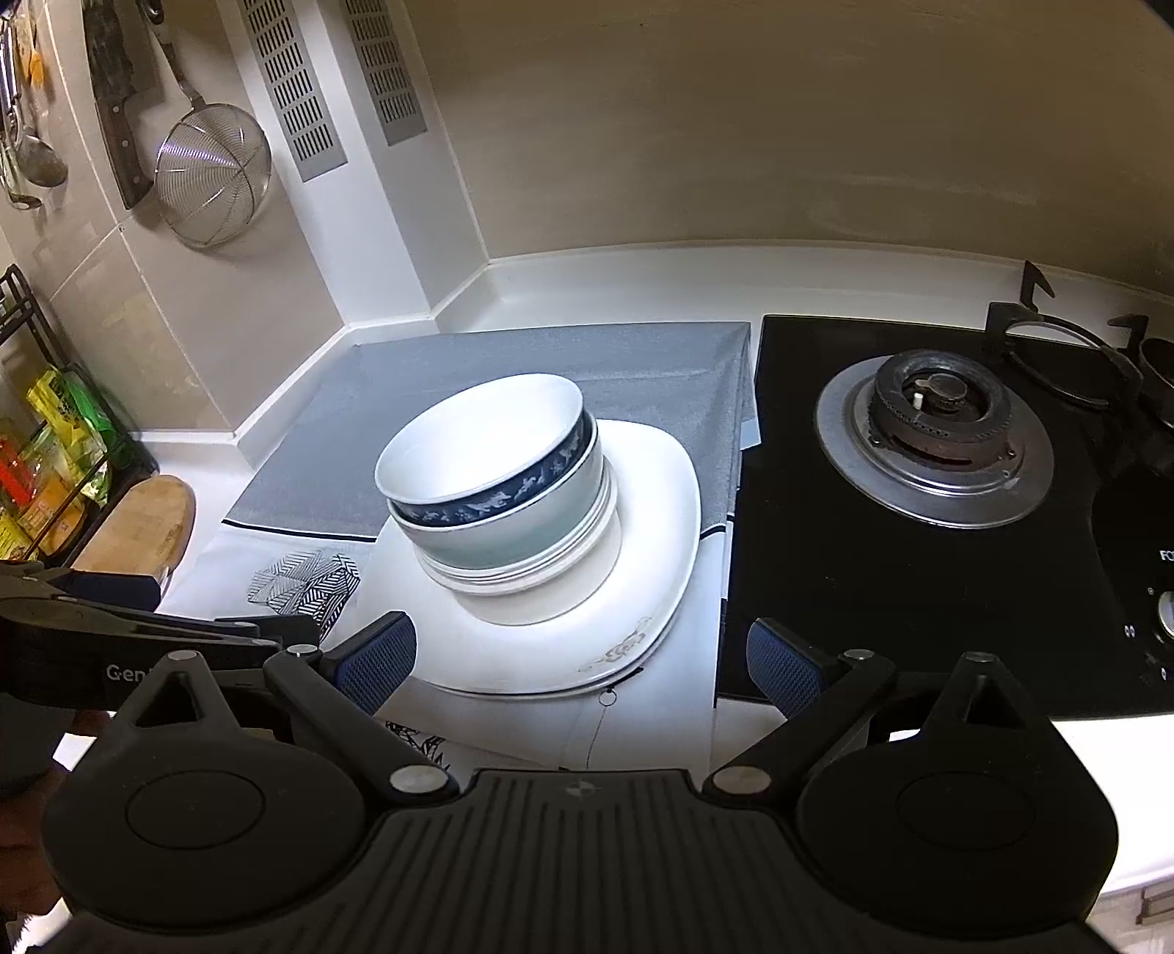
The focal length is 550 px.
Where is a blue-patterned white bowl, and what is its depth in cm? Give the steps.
Location: (519, 488)
Opposite edges: (414, 523), (588, 442)
Span in the image = √((588 - 414)² + (523 - 442)²) = 192 px
Real span ≈ 9.5 cm
Depth = focal length × real span / span in the image = 550 × 9.5 / 192 = 27.2 cm
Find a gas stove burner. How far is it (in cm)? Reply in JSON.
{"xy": [923, 432], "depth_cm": 33.1}
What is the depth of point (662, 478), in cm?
34.9
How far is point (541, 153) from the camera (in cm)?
56.4
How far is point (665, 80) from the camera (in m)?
0.461
